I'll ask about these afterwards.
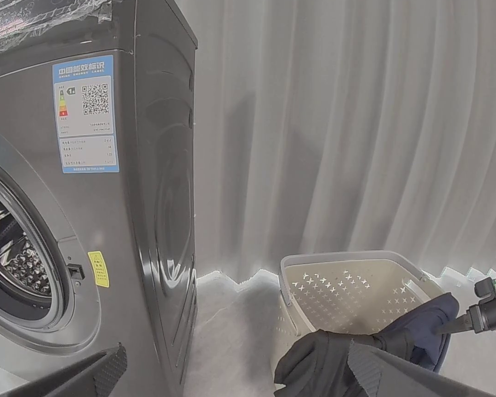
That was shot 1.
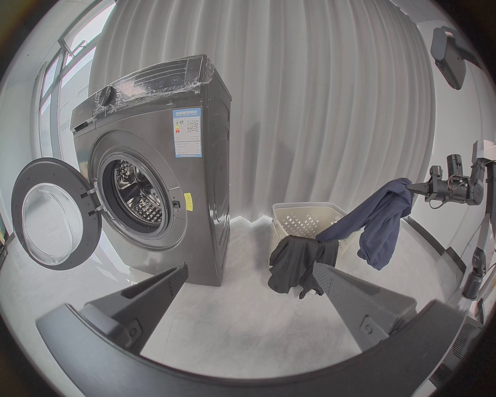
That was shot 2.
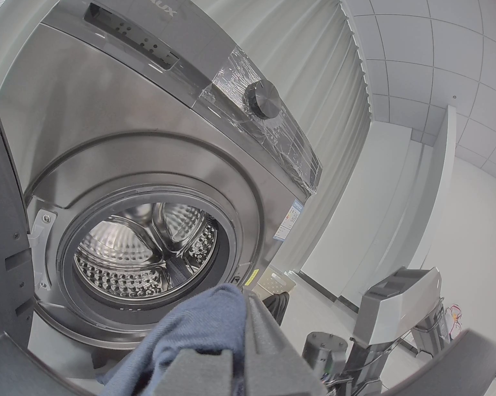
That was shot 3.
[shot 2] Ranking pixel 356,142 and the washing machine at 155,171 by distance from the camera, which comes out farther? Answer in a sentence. Pixel 356,142 is further.
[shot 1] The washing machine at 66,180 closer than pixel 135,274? yes
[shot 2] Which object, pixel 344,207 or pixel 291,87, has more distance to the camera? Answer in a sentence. My answer is pixel 344,207.
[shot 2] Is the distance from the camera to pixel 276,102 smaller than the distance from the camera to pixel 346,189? yes
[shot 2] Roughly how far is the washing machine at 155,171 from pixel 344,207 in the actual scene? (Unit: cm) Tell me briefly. Around 128 cm, point to point.
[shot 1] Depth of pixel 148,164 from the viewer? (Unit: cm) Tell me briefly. 26 cm from the camera.
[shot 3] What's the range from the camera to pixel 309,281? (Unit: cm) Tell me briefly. 227 cm from the camera.
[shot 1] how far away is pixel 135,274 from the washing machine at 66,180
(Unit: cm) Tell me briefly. ~13 cm
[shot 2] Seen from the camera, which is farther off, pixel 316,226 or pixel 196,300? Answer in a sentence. Pixel 316,226 lies farther out.
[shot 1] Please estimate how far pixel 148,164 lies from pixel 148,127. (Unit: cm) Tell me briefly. roughly 4 cm
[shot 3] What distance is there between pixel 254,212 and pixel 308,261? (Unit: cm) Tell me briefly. Around 244 cm, point to point.
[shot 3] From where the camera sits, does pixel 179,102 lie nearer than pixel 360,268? yes
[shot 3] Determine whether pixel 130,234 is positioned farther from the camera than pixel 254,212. yes
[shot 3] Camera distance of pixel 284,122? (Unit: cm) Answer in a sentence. It's roughly 28 cm from the lens.
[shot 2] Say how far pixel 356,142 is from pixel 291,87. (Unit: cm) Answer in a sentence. It's about 61 cm.
